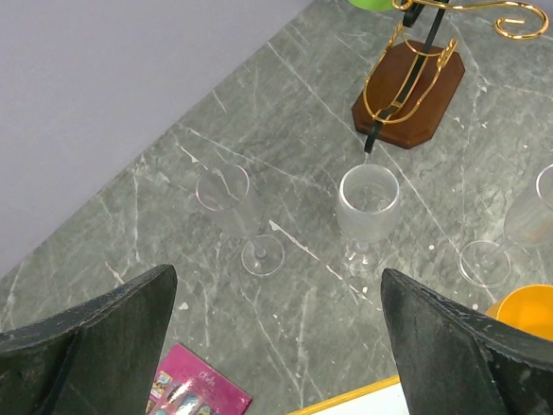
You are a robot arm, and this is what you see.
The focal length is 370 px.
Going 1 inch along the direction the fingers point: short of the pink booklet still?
Yep.
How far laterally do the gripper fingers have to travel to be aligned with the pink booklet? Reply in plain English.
4.3 inches to the left, more or less.
